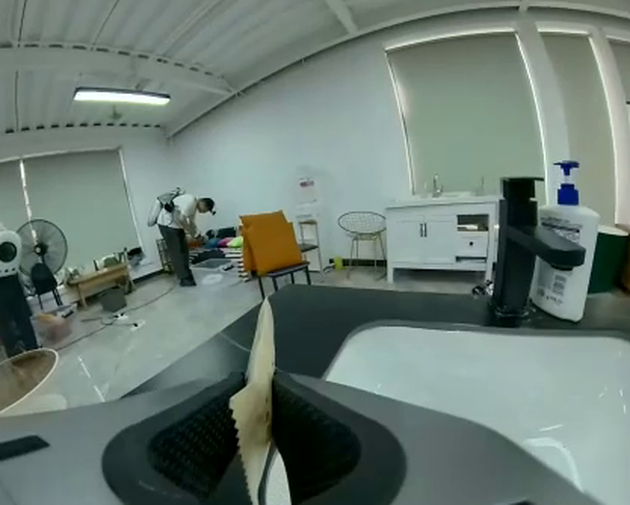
Could you work out the distance between pixel (423, 165) and pixel (304, 233)? Give it in feet.
Answer: 5.3 feet
Which one is closer up, pixel (379, 86) or pixel (265, 124)?
Answer: pixel (379, 86)
pixel (139, 210) further from lens than pixel (62, 177)
Yes or no?
Answer: yes
what is distance of pixel (144, 377) to the camera
Give it in feet.
Answer: 3.7 feet
